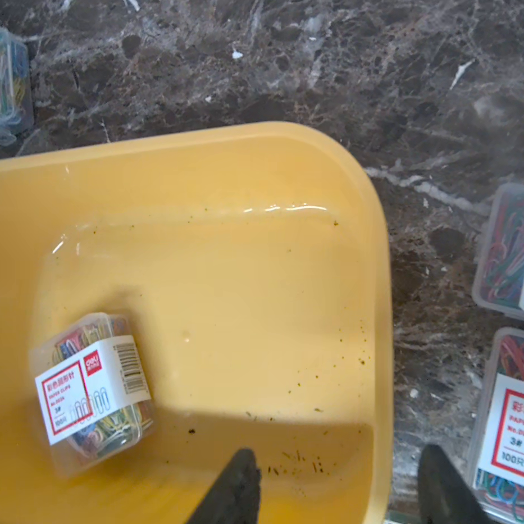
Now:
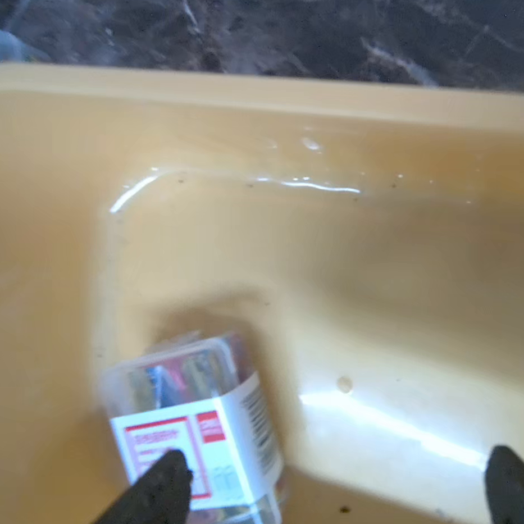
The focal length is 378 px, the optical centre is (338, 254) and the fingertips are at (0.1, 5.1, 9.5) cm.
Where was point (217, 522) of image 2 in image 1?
[100, 444]
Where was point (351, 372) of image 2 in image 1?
[188, 328]
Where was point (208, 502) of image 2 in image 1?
[89, 420]
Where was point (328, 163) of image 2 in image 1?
[171, 202]
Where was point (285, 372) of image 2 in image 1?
[152, 338]
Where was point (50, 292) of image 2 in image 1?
[5, 305]
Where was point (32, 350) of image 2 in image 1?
out of view
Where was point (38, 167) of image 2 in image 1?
[5, 222]
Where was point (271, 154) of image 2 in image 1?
[140, 202]
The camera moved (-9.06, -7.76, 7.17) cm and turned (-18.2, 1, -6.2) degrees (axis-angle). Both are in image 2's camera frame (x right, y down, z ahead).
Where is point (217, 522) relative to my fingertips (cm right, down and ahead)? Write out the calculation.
Match in image 1: (100, 444)
Lens distortion: small
With the camera's turn undone = (100, 444) rotated by (18.2, -1, 6.2) degrees = (101, 288)
Disparity in y = 288 - 522 = -234 px
Pixels from centre = 288 - 254 = 34 px
Depth = (focal length * move down - pixels from centre * move ahead) / disparity = (378 * (-7.76) - 34 * 7.17) / (-234) = (-2933.28 - 243.78) / (-234) = -3177.06 / (-234) = 13.6 cm
Right of the camera ≈ -4.3 cm
Down from the camera ≈ 9.0 cm
Offset = (right, down, depth) - fingertips = (-4.3, 9.0, 13.6) - (0.1, 5.1, 9.5) = (-4.4, 3.9, 4.1) cm
Between the fingers? no
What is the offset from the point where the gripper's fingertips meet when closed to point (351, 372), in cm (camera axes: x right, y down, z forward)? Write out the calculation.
Match in image 1: (188, 328)
Lens distortion: small
With the camera's turn undone = (188, 328) rotated by (18.2, -1, 6.2) degrees = (180, 190)
Disparity in y = 190 - 372 = -182 px
Pixels from centre = 190 - 254 = -64 px
Depth = (focal length * move down - pixels from centre * move ahead) / disparity = (378 * (-7.76) - (-64) * 7.17) / (-182) = (-2933.28 - (-458.88)) / (-182) = -2474.4 / (-182) = 13.6 cm
Right of the camera ≈ 0.5 cm
Down from the camera ≈ 4.0 cm
Offset = (right, down, depth) - fingertips = (0.5, 4.0, 13.6) - (0.1, 5.1, 9.5) = (0.4, -1.1, 4.1) cm
Between the fingers? no
